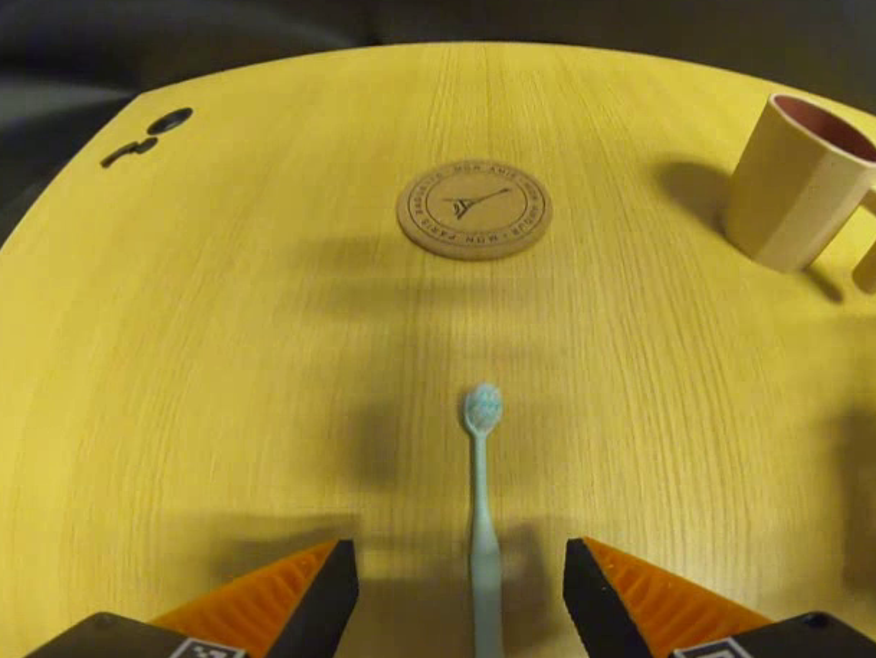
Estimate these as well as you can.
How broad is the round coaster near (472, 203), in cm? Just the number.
9.4
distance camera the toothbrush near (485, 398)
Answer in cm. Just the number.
20.3
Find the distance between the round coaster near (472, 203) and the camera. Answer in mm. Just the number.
273
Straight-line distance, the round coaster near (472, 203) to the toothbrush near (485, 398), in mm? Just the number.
145
